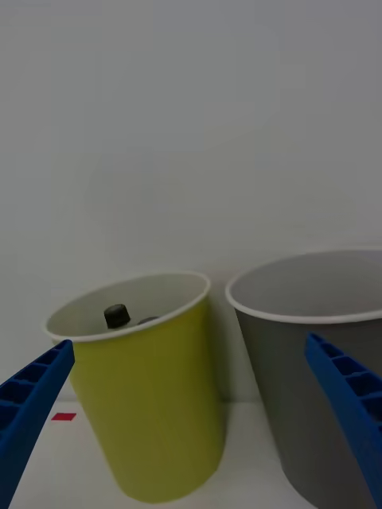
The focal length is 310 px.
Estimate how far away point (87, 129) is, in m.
0.428
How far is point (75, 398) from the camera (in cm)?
59.0
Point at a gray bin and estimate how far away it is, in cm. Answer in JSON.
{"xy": [285, 382], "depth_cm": 27.8}
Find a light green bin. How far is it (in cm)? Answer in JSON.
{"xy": [155, 398], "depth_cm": 32.1}
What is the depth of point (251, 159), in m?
0.386
